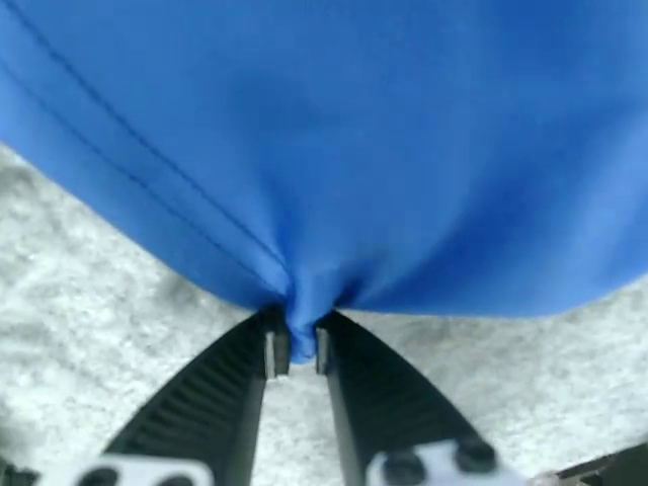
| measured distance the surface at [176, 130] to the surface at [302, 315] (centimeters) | 5 |
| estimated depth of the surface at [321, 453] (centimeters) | 18 |
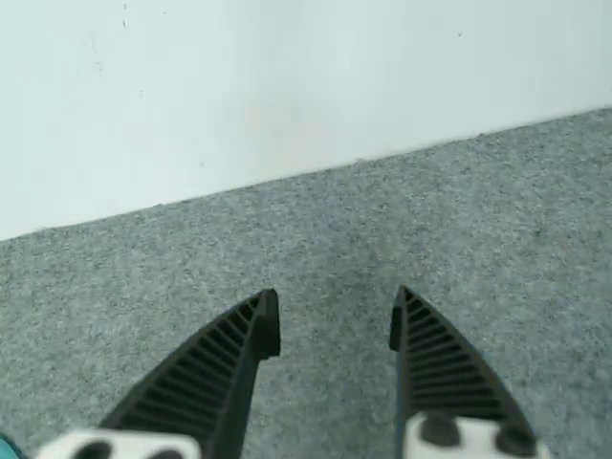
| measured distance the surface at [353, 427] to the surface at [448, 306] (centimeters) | 13 |
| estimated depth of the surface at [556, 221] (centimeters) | 42 |
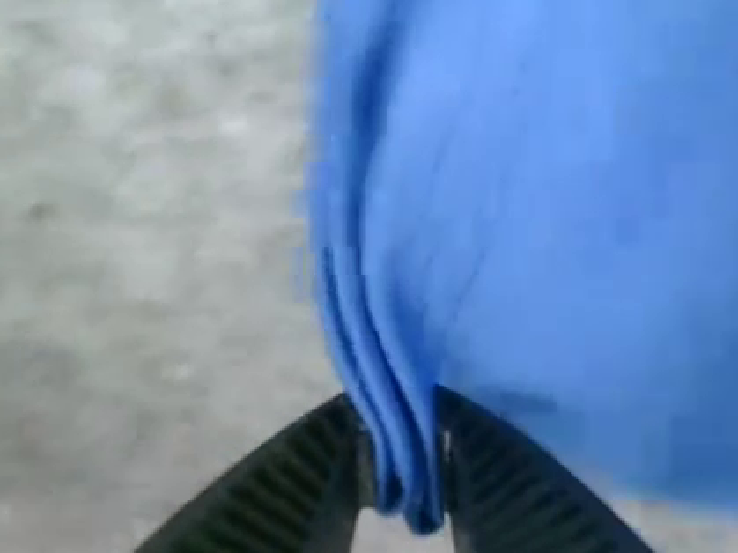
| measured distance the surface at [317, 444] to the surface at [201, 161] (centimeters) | 4 |
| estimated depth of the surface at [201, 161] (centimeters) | 12 |
